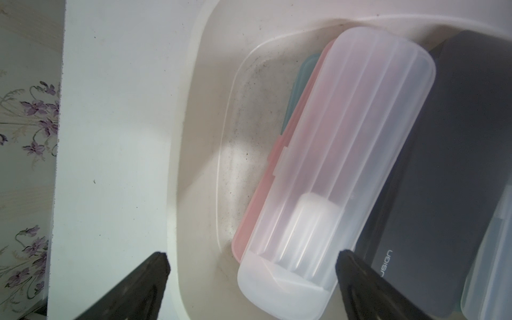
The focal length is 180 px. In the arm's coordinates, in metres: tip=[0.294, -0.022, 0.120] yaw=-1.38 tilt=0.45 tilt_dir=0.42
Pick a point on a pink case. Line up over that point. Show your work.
Pink case: at (250, 228)
Where the gripper would land: (261, 222)
Gap right in the image ≈ -0.010 m
Gap up in the image ≈ -0.007 m
Image right, in the arm's axes = (cos(yaw), sin(yaw)) = (cos(-1.38), sin(-1.38)) = (0.190, -0.982)
Image up, in the arm's axes = (-sin(yaw), cos(yaw)) = (0.982, 0.190)
Move = gap right × image right + gap up × image up = -0.010 × (0.190, -0.982) + (-0.007) × (0.982, 0.190) = (-0.009, 0.008) m
New position = tip + move = (0.294, -0.022) + (-0.009, 0.008) = (0.285, -0.014) m
Distance to move = √((-0.009)² + 0.008²) = 0.012 m
Lined up already (within 0.02 m)? 0.012 < 0.02, so yes
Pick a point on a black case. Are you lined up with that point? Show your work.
Black case: at (443, 166)
Where the gripper would land: (261, 222)
Gap right in the image ≈ 0.139 m
Gap up in the image ≈ 0.042 m
Image right, in the arm's axes = (cos(yaw), sin(yaw)) = (cos(-1.38), sin(-1.38)) = (0.190, -0.982)
Image up, in the arm's axes = (-sin(yaw), cos(yaw)) = (0.982, 0.190)
Move = gap right × image right + gap up × image up = 0.139 × (0.190, -0.982) + 0.042 × (0.982, 0.190) = (0.068, -0.129) m
New position = tip + move = (0.294, -0.022) + (0.068, -0.129) = (0.362, -0.151) m
Distance to move = √(0.068² + (-0.129)²) = 0.146 m
Lined up (within 0.02 m)? 0.146 ≥ 0.02, so no
